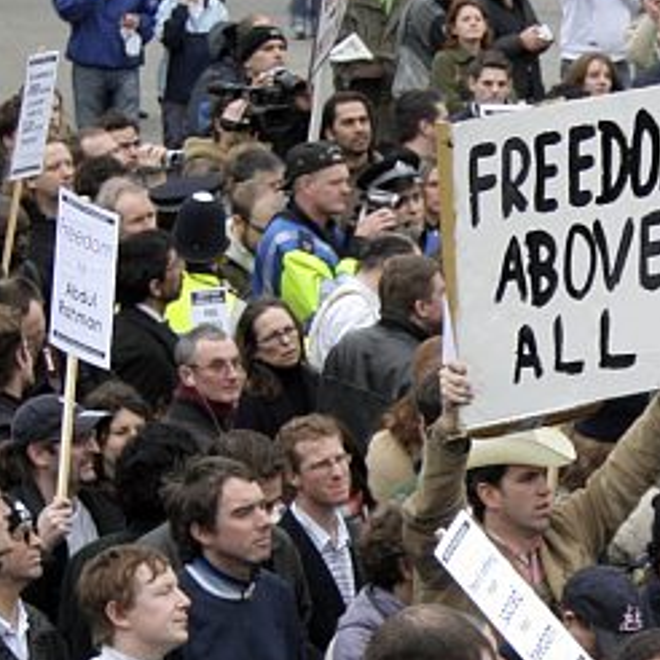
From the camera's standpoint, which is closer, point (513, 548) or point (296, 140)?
point (513, 548)

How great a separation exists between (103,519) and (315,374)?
1.60m

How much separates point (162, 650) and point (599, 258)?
169 centimetres

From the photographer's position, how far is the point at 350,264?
37.9ft

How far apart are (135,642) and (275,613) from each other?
70 centimetres

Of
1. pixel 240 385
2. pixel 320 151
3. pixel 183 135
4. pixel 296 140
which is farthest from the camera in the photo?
pixel 183 135

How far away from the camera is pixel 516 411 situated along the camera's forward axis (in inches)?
306

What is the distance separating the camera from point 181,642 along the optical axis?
7.14 metres

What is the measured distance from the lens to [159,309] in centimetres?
1101

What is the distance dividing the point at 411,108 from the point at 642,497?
6516mm

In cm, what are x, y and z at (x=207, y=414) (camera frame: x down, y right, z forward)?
(26, -38, 969)

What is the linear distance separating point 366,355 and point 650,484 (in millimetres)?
1817

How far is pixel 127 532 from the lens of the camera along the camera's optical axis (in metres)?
8.47

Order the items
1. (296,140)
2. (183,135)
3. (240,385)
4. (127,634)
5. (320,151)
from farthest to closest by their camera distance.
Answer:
1. (183,135)
2. (296,140)
3. (320,151)
4. (240,385)
5. (127,634)

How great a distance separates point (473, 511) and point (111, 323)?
78.5 inches

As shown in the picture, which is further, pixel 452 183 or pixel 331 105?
pixel 331 105

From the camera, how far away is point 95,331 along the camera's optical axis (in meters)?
9.48

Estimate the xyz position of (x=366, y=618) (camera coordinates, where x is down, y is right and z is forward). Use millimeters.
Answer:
(690, 86, 7498)

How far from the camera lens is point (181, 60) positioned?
1968 cm

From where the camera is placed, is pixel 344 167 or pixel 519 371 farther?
pixel 344 167

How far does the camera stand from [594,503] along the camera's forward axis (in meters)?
8.21

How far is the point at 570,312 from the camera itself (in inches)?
313

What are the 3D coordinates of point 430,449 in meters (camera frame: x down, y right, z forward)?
(0.29, 0.24, 7.58)
